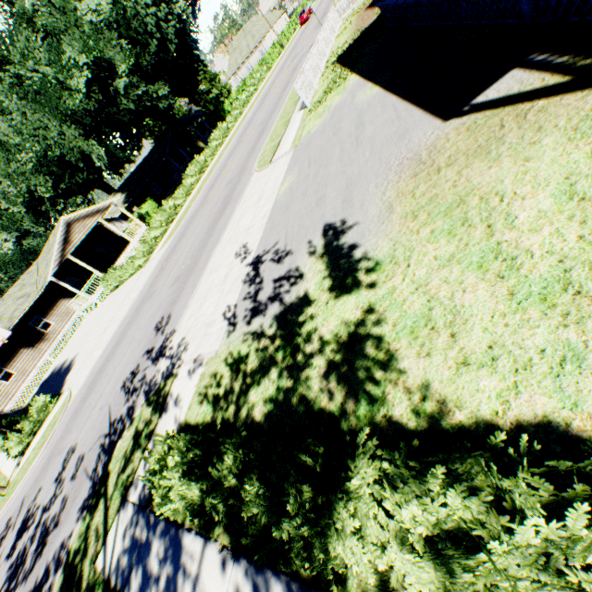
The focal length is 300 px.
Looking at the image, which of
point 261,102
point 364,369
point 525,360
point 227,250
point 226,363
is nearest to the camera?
point 525,360

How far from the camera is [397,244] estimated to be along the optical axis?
5.34 m

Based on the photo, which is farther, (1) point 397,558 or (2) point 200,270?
(2) point 200,270

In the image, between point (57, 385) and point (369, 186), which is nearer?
point (369, 186)

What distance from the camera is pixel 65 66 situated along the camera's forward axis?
23.5m

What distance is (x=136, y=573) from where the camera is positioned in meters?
5.07

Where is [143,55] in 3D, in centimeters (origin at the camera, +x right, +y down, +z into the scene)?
(-1414, -2230, 2750)

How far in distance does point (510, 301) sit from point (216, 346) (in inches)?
255

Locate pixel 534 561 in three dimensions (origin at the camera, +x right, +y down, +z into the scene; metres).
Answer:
(1.47, 1.64, 1.83)

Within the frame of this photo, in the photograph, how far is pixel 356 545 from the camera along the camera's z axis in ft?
9.45

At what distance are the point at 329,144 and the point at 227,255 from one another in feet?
17.9

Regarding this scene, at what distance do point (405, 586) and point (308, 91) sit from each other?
19071 mm

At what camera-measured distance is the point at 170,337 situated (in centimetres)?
1053

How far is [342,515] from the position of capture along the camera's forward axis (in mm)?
2857

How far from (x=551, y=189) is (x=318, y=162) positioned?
7587mm

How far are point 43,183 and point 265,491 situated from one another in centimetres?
6143

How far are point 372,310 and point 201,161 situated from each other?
30.9 m

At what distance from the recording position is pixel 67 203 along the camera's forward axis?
47906 millimetres

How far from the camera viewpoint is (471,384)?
130 inches

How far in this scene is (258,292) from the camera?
26.1 ft

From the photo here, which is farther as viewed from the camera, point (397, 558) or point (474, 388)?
point (474, 388)

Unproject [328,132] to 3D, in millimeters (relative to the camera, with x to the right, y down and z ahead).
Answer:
(1252, -6222, 11281)

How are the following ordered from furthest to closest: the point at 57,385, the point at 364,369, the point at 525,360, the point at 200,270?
the point at 57,385 > the point at 200,270 > the point at 364,369 > the point at 525,360
